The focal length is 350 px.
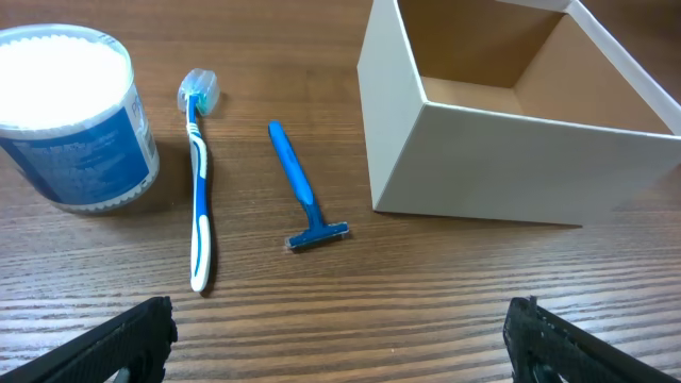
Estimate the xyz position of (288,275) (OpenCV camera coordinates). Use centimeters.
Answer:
(-3.4, 5.2, 21.9)

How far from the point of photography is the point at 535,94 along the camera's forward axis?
0.356m

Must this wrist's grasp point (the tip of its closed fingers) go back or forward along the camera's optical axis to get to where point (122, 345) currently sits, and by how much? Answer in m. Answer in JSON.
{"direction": "back", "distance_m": 0.021}

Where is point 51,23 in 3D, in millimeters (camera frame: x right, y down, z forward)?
(-276, -160, 325)

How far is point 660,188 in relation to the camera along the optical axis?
0.338 metres

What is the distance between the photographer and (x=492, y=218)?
27.7 cm

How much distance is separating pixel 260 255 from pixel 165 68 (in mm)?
210

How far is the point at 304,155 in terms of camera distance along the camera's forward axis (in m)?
0.280

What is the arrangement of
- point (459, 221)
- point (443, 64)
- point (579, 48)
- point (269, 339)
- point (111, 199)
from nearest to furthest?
point (269, 339), point (111, 199), point (459, 221), point (579, 48), point (443, 64)

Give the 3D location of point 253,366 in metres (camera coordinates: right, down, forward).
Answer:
(-0.048, 0.094, 0.185)

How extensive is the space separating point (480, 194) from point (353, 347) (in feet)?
0.461

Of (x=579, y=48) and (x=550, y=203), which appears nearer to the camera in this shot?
(x=550, y=203)

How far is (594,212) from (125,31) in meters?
0.456

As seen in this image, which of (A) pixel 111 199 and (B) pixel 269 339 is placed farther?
(A) pixel 111 199

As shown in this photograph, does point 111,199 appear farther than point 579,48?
No

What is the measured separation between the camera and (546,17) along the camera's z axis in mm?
328

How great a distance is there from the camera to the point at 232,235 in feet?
0.748

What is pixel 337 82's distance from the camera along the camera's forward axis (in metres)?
0.346

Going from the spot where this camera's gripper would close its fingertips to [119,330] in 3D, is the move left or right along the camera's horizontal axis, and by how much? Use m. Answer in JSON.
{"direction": "left", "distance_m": 0.047}

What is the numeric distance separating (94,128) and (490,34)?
34.7 cm

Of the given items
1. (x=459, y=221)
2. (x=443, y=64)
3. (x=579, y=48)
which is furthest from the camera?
(x=443, y=64)

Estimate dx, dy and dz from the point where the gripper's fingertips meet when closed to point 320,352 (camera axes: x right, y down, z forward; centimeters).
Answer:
(-1.1, 5.7, 10.0)

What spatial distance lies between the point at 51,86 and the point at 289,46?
240mm

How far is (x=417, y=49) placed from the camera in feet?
1.166

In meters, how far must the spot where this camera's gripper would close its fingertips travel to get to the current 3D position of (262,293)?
0.126

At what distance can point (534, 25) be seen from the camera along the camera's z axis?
33.4 cm

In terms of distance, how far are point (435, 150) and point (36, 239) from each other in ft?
0.806
